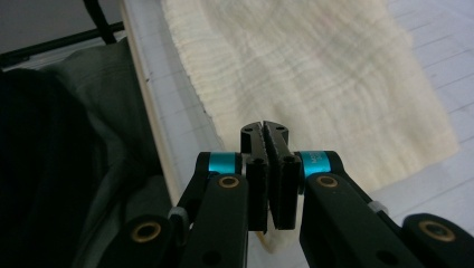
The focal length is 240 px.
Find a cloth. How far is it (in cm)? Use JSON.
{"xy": [303, 64], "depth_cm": 18.8}
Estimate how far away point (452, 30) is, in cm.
20.0
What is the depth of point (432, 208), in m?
0.128
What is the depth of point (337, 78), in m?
0.179
